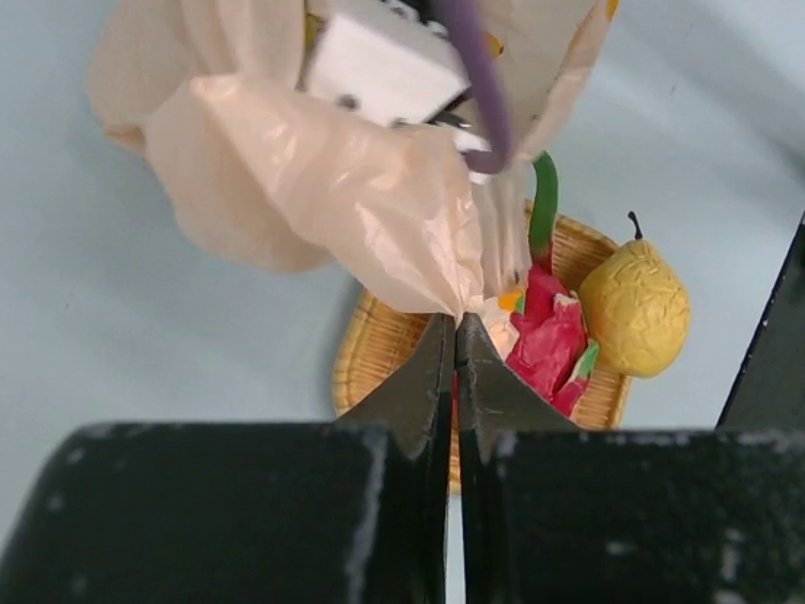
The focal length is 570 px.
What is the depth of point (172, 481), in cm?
3.3
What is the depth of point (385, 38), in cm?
18.7
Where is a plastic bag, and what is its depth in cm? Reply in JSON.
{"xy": [364, 189], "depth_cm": 14.2}
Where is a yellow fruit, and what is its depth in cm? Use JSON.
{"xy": [633, 297], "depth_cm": 34.5}
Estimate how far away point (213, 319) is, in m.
0.349
